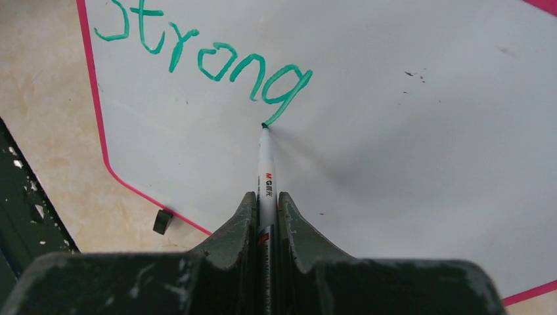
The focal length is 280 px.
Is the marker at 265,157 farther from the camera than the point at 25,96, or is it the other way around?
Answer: the point at 25,96
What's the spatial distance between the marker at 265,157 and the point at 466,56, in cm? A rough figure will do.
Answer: 10cm
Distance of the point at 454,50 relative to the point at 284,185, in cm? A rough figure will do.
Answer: 13cm
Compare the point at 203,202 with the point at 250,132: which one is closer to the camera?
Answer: the point at 250,132
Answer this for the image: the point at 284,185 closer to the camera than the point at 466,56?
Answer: no
